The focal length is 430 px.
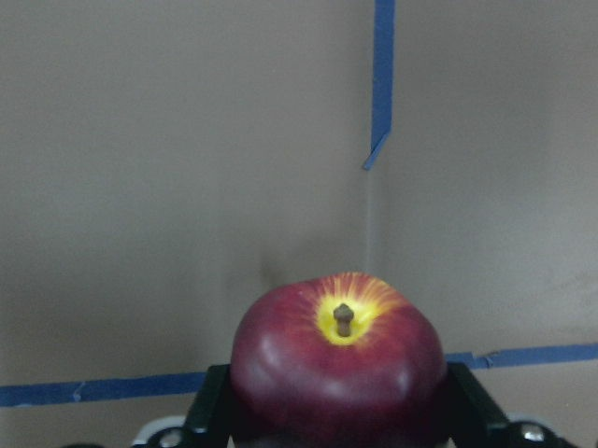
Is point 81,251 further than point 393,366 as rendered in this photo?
Yes

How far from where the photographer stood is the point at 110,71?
6.89 inches

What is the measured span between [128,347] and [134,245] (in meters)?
0.046

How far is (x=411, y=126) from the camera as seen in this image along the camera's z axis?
0.200m

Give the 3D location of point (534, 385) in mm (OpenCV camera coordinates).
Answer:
(124, 86, 230)

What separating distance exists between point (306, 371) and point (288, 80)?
12.2 cm

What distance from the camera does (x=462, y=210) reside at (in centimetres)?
21.0

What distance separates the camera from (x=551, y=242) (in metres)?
0.221

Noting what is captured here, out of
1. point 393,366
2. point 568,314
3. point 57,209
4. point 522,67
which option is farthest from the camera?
point 568,314

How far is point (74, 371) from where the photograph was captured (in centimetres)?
18.7

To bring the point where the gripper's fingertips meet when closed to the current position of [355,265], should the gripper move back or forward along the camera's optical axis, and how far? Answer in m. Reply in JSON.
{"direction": "forward", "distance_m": 0.044}

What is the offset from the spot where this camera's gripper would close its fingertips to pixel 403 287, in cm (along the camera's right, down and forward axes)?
(3.7, -2.8, 4.9)

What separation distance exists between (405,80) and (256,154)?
0.076m

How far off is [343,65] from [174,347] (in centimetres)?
14.6

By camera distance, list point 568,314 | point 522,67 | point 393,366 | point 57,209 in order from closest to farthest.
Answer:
point 393,366
point 57,209
point 522,67
point 568,314

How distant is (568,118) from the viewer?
21.4 cm

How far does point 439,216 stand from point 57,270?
172 mm

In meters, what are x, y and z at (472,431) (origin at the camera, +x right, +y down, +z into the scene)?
(0.049, 0.059, 0.123)

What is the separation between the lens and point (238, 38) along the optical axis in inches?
7.17

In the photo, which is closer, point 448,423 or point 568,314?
point 448,423

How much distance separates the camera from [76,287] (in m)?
0.183

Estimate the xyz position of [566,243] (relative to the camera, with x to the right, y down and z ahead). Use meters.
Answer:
(0.137, 0.009, 0.223)

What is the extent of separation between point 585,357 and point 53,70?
0.958 ft

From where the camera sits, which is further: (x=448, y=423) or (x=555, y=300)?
(x=555, y=300)

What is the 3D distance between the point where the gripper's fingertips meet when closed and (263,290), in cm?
5.5

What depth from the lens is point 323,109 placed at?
0.630ft

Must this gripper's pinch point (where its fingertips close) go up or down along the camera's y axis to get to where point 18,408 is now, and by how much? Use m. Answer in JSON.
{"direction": "down", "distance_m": 0.021}
